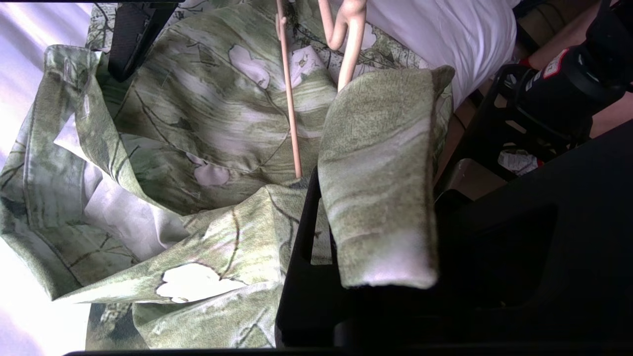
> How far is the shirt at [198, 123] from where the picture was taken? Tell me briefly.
Looking through the camera, the shirt at [198, 123] is about 23.4cm away.
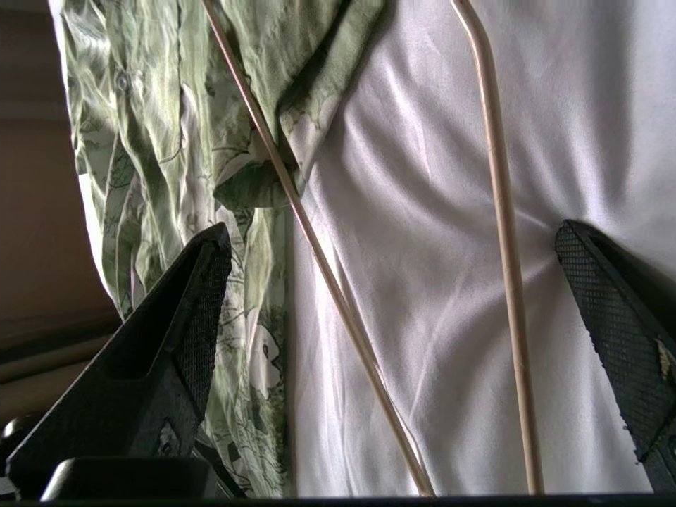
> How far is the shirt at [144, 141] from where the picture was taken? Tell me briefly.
Looking through the camera, the shirt at [144, 141] is about 40.1cm away.
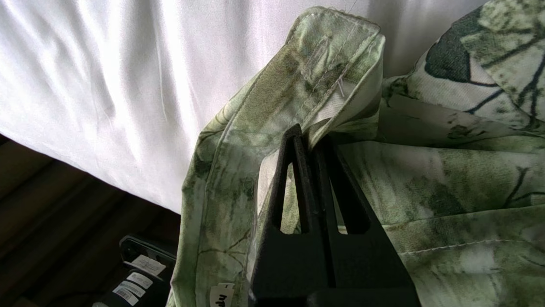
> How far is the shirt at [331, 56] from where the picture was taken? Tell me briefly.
Looking through the camera, the shirt at [331, 56] is about 11.9cm away.
